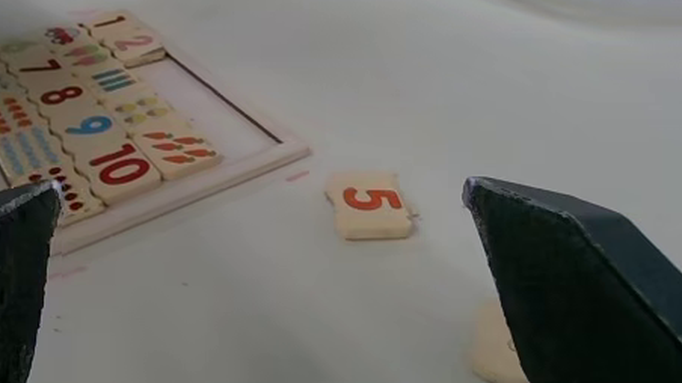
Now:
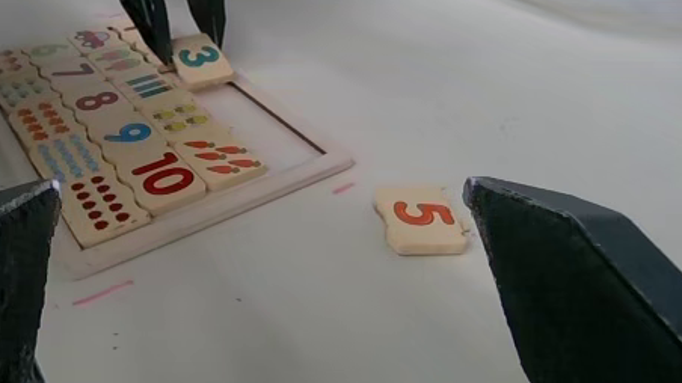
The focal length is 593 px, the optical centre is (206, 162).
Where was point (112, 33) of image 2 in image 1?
[82, 30]
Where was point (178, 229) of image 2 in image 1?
[131, 217]
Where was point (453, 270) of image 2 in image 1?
[400, 254]
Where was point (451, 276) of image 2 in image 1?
[395, 259]
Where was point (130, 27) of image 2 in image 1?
[100, 24]
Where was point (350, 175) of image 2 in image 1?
[305, 164]
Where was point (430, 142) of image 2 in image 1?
[386, 130]
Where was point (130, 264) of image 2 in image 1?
[82, 251]
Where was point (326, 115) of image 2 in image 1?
[286, 105]
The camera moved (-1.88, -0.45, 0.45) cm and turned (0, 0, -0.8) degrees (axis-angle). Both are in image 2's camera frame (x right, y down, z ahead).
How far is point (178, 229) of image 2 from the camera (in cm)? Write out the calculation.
Same point in image 1: (131, 217)
Lens distortion: small
With the camera's turn undone = (131, 217) rotated by (0, 0, 0.8) degrees = (130, 216)
Shift in x = 130 - 178 = -48 px
Pixels from centre = 130 - 206 = -76 px
Depth = (focal length * move right - pixels from centre * move ahead) / shift = (593 * (-1.88) - (-76) * 0.45) / (-48) = (-1114.84 - (-34.2)) / (-48) = -1080.64 / (-48) = 22.5 cm
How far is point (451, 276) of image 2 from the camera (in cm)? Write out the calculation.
Same point in image 1: (395, 259)
Lens distortion: small
With the camera's turn undone = (395, 259) rotated by (0, 0, 0.8) degrees = (394, 262)
Shift in x = 394 - 451 = -57 px
Pixels from centre = 394 - 206 = 188 px
Depth = (focal length * move right - pixels from centre * move ahead) / shift = (593 * (-1.88) - 188 * 0.45) / (-57) = (-1114.84 - 84.6) / (-57) = -1199.44 / (-57) = 21.0 cm
